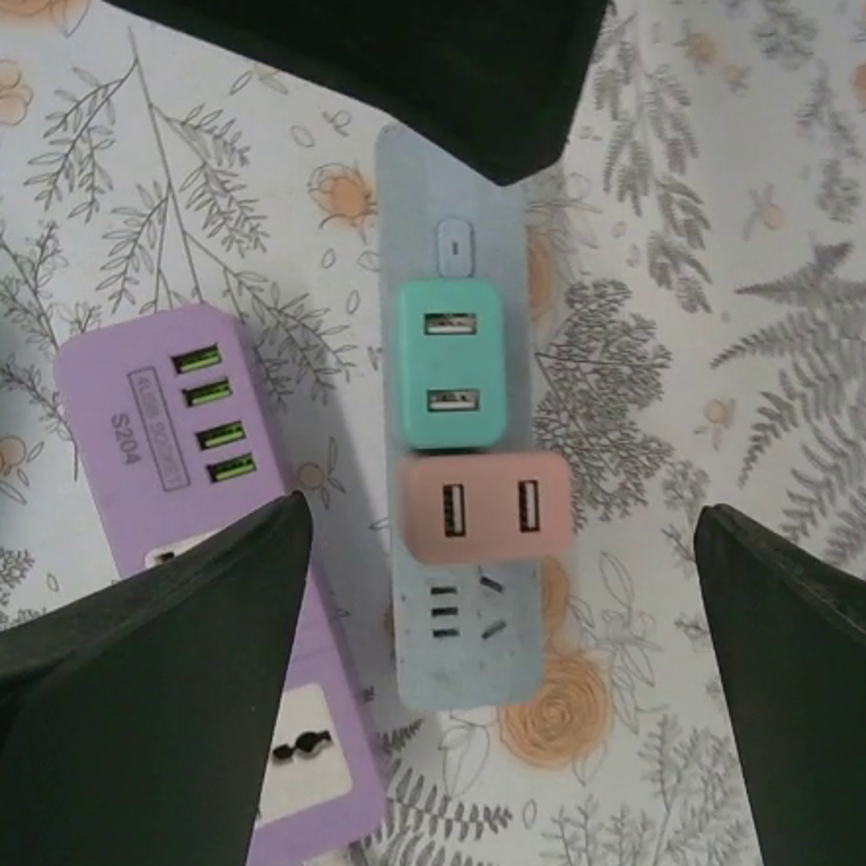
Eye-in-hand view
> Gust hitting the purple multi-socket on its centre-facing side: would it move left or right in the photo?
left
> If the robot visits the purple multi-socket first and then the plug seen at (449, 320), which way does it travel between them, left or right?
right
